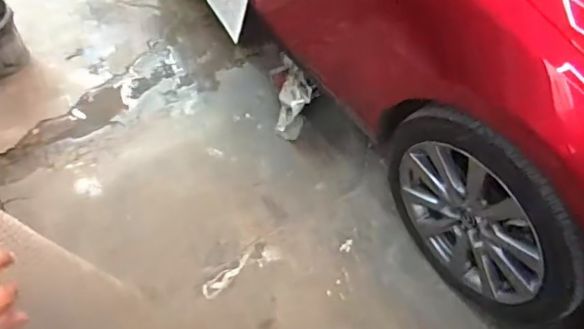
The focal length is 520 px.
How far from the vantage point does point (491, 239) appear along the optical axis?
135.0cm

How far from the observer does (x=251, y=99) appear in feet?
6.48

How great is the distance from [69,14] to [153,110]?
62.6 cm

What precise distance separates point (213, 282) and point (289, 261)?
24.7cm

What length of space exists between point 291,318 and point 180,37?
48.55 inches

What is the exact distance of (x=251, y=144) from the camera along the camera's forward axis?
6.072 ft

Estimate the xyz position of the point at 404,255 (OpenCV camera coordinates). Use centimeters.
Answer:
(36.2, 29.1, 165.9)

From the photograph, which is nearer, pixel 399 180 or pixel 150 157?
pixel 399 180

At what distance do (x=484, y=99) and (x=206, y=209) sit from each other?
2.955 ft

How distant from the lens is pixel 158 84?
199.9cm

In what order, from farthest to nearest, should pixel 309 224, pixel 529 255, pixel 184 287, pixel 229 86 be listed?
pixel 229 86 > pixel 309 224 > pixel 184 287 > pixel 529 255

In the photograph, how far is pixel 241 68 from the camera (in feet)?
6.84

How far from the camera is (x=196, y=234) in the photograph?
162.2cm

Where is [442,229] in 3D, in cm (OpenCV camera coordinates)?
(45.6, 19.6, 157.2)

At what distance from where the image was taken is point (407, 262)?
1.66 meters

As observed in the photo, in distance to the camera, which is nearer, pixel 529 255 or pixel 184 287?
pixel 529 255

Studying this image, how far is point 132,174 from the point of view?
177.9 centimetres

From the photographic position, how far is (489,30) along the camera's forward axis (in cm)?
118.5

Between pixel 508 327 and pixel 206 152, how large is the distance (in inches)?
43.96

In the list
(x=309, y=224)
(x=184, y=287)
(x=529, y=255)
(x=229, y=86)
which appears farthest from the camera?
(x=229, y=86)

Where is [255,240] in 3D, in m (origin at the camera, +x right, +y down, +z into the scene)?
(-0.117, 0.244, 1.662)

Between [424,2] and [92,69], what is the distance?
1.33 m

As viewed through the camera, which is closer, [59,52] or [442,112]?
[442,112]
